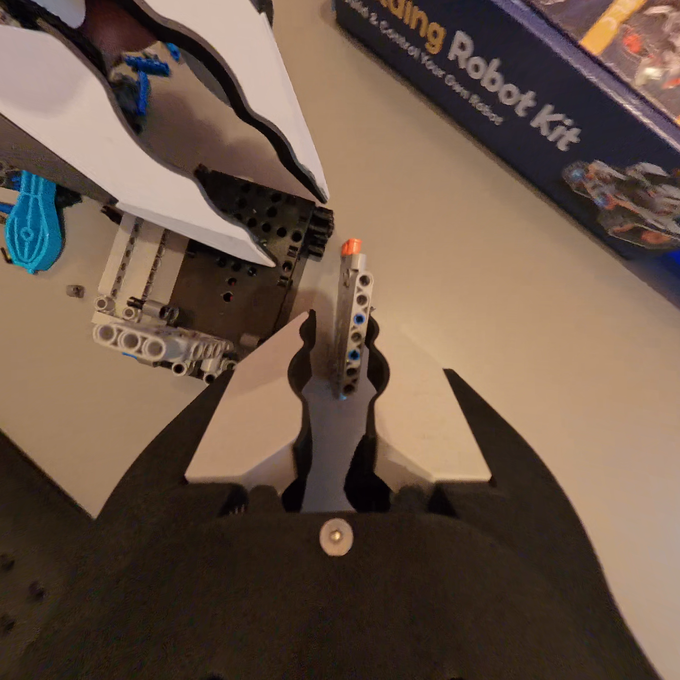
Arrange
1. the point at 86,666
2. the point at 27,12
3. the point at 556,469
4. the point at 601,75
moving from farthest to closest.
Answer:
the point at 556,469, the point at 601,75, the point at 27,12, the point at 86,666

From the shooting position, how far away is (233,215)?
0.480 ft

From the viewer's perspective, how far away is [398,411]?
79 mm

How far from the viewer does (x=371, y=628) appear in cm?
4.0

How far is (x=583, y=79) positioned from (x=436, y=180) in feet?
0.226

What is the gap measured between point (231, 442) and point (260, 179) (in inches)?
6.27

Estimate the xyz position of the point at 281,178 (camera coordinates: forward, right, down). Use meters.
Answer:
(0.170, -0.035, -0.097)

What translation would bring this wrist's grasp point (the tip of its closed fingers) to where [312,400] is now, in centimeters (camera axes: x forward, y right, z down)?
(1.7, -1.7, 5.1)

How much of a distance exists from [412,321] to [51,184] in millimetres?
223

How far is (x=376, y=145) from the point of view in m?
0.169

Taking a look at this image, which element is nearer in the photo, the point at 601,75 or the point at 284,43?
the point at 601,75

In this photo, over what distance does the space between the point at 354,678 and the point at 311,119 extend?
0.221m

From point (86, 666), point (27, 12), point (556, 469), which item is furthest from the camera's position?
point (556, 469)

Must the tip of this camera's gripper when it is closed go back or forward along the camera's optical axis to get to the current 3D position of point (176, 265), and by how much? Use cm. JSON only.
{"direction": "forward", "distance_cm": 1.8}

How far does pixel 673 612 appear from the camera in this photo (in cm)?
16.2

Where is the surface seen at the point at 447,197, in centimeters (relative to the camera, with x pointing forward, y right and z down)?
(16.8, 6.4, -8.4)

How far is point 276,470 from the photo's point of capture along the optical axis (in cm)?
6.8

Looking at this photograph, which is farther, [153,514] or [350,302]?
[350,302]

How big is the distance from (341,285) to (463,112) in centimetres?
11.9

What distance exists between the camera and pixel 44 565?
6.00 inches

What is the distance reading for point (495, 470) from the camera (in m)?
0.064

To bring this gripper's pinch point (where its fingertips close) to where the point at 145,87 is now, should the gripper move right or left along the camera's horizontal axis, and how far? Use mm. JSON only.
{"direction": "left", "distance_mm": 115}

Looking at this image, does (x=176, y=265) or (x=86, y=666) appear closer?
(x=86, y=666)

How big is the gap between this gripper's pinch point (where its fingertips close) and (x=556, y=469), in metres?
0.154

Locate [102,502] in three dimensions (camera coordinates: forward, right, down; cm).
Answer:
(17.1, -14.2, 9.7)

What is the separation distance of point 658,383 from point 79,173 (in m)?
0.284

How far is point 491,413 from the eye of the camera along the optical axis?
7.8cm
